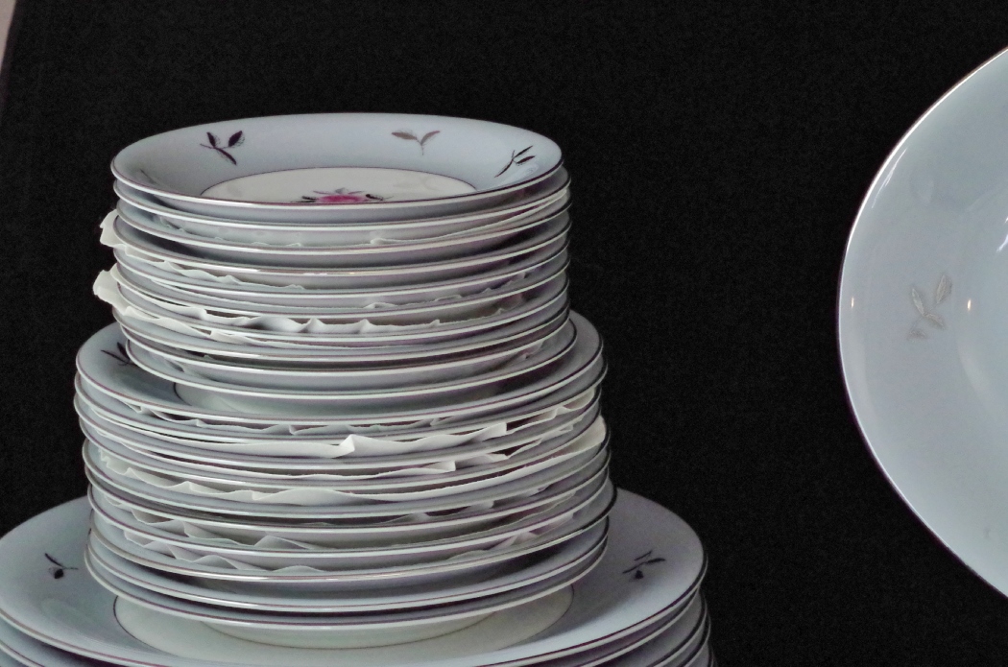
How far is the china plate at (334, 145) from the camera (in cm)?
151.7
